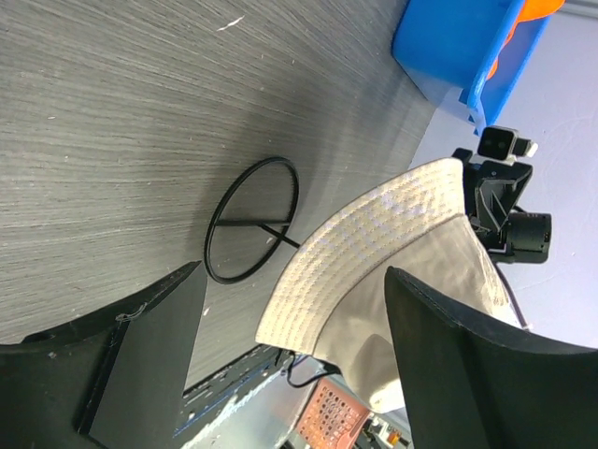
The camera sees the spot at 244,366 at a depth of 547 mm.
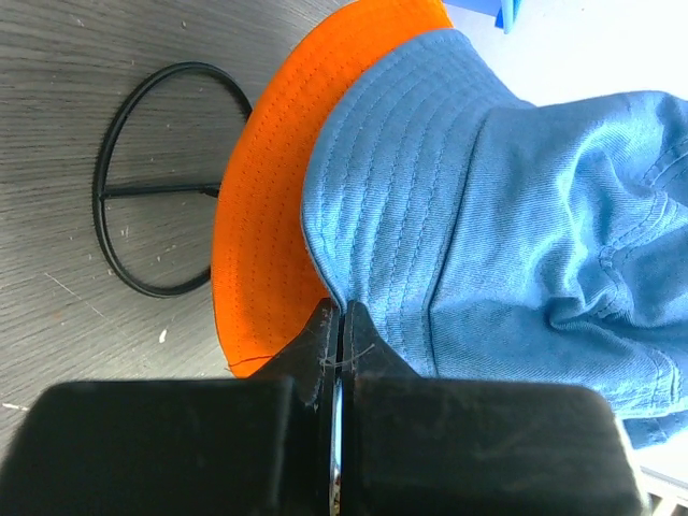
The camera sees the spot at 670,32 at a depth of 630 mm.
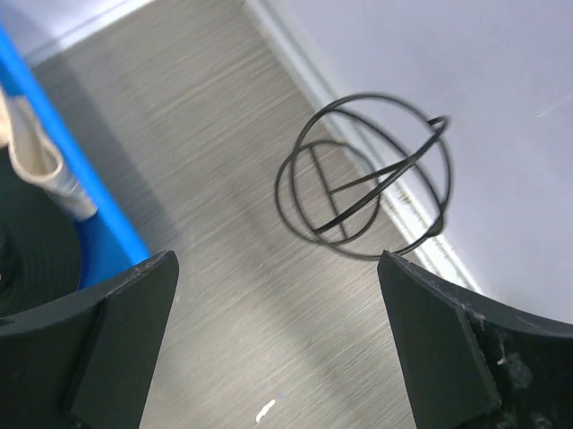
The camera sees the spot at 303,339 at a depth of 452 mm.
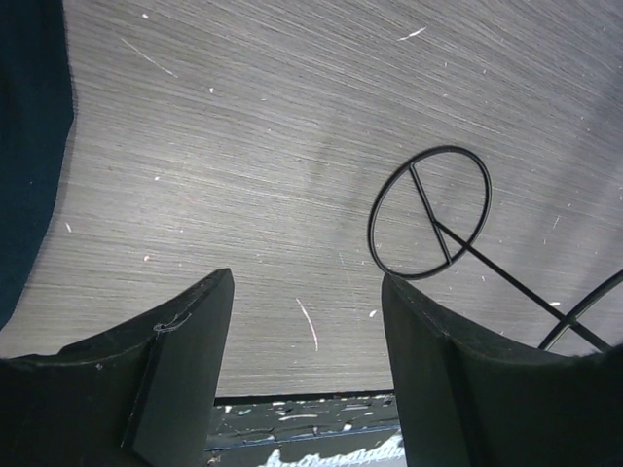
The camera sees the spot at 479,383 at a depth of 65 mm.
